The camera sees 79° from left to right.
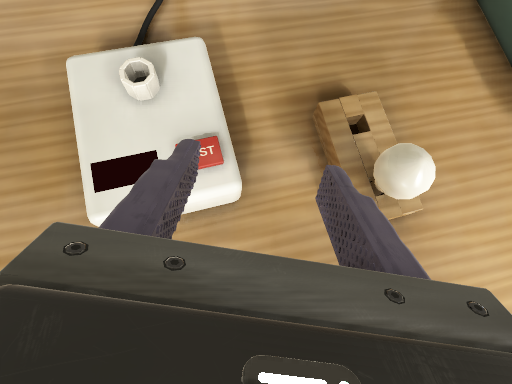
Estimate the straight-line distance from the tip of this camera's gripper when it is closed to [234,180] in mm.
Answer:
64

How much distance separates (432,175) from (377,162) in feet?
0.127

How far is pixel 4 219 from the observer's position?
26.6 centimetres

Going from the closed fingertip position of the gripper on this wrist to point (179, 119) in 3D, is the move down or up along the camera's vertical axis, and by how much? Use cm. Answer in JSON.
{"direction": "up", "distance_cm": 4.7}

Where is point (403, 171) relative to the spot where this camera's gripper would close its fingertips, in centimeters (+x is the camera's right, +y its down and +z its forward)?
(10.2, -0.2, 3.7)

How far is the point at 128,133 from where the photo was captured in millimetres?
248

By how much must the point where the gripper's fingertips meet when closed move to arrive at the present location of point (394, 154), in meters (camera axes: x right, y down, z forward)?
(0.099, -0.015, 0.044)

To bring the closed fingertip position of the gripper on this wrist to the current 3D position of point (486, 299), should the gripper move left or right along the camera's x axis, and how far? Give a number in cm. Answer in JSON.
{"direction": "right", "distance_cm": 5.5}

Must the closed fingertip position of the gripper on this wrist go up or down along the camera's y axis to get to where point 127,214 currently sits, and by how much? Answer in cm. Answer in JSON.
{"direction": "down", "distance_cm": 1.9}

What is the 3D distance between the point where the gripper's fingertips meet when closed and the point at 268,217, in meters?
0.107

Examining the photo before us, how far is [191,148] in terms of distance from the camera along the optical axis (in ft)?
0.536

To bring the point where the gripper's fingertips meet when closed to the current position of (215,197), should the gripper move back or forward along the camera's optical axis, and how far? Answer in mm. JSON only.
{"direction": "forward", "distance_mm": 63}

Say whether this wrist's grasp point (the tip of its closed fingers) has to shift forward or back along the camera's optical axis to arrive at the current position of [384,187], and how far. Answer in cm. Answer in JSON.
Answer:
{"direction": "forward", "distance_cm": 5.2}

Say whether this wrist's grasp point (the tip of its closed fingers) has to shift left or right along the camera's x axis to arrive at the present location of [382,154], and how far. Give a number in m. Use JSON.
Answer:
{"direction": "right", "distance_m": 0.095}

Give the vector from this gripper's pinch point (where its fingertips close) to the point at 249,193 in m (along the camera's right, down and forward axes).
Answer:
(-0.009, 0.013, 0.105)

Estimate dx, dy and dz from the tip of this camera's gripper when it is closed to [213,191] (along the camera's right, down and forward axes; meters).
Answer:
(-0.036, 0.012, 0.058)

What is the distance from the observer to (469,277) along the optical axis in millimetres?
288

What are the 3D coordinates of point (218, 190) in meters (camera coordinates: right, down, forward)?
(-0.029, -0.001, 0.244)

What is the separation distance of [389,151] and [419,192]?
3.7 centimetres

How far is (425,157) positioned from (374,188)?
6.0 centimetres
